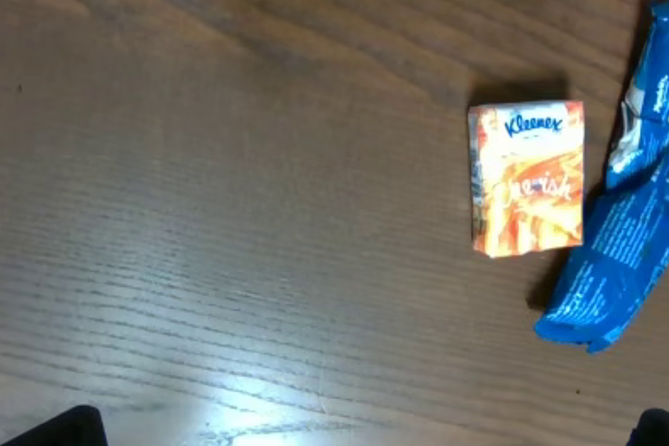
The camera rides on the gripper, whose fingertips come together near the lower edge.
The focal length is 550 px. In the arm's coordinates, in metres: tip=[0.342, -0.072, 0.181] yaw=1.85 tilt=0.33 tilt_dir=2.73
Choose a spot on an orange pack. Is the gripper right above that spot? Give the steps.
Orange pack: pixel (526, 135)
Going straight down, the gripper lands at: (280, 236)
Gap right in the picture ≈ 0.113 m
Gap up in the picture ≈ 0.052 m
Picture right, in the arm's axes = (cos(yaw), sin(yaw)) = (cos(1.85), sin(1.85)) = (-0.276, 0.961)
Picture up, in the arm's axes = (-sin(yaw), cos(yaw)) = (-0.961, -0.276)
Move = gap right · picture right + gap up · picture up = 0.113 · (-0.276, 0.961) + 0.052 · (-0.961, -0.276) = (-0.081, 0.094) m
Goal = tip + move = (0.342, -0.072) + (-0.081, 0.094) = (0.261, 0.022) m
Length of the move = √((-0.081)² + 0.094²) = 0.124 m
Lined up (within 0.02 m)? 0.124 ≥ 0.02, so no
